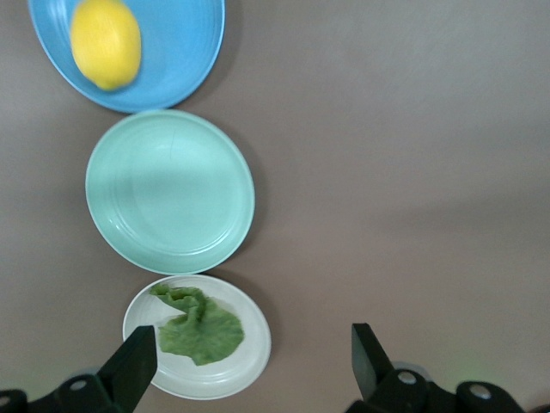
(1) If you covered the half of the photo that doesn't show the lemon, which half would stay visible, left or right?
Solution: left
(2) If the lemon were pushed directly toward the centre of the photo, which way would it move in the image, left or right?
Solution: right
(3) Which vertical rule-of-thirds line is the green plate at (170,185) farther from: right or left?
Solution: right
